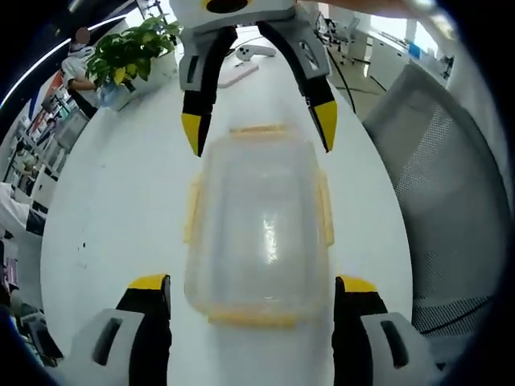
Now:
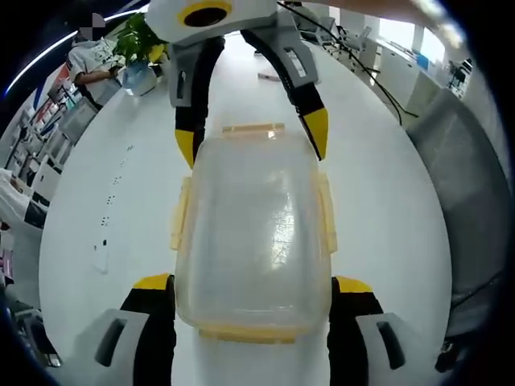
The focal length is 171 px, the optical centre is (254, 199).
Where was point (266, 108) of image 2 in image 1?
hidden
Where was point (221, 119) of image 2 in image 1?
[165, 136]
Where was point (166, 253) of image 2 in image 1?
[119, 250]
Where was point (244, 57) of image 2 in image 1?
hidden
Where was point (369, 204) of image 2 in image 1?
[278, 212]
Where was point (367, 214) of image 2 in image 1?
[272, 223]
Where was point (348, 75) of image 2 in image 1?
hidden
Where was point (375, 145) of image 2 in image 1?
[307, 144]
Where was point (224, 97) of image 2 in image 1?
[173, 112]
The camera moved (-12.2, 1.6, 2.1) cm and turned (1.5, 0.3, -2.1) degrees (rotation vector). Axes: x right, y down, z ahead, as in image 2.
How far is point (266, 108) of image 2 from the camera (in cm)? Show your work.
In image 1: hidden, so can't triangulate
Depth ≈ 28.3 cm
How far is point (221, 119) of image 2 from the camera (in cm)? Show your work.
In image 1: (165, 136)
Lens distortion: too large to triangulate
Depth ≈ 28.2 cm
